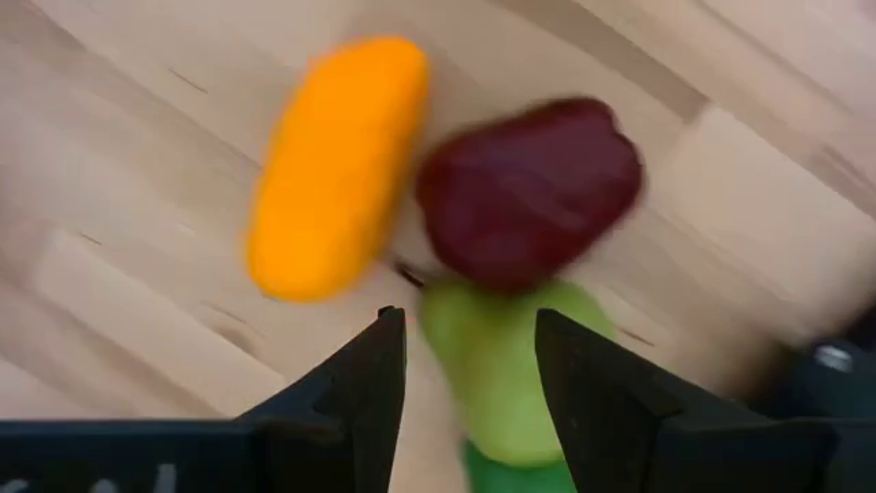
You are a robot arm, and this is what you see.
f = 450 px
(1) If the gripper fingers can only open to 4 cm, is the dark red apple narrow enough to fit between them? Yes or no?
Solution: No.
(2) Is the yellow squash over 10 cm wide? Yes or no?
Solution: No.
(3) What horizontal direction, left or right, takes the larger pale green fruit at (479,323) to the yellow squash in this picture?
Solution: left
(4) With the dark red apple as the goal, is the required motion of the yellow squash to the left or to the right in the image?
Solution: right
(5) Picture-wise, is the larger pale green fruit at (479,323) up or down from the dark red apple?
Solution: down
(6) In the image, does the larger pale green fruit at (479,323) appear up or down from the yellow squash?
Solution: down
